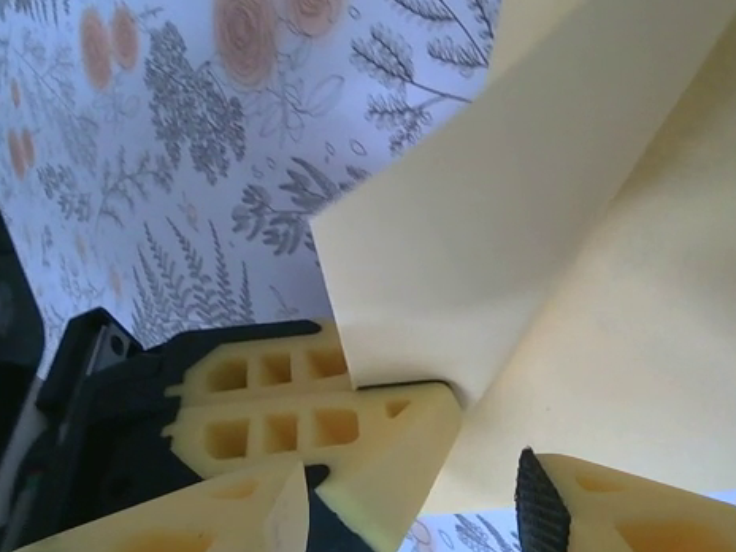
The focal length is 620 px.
The surface at 64,340 is how far from the camera, in cm? Roughly is fine. -> 18
Estimate depth: the surface at 622,473. In cm, please. Roughly is fine. -> 8
Which of the surface at 310,43 and the surface at 684,11 is the camera farther from? -> surface at 310,43
From the camera, how far is the surface at 444,484, in cm? Roughly is fine. -> 18
which one closer to camera, the surface at 272,456 or the surface at 0,159? -> surface at 272,456
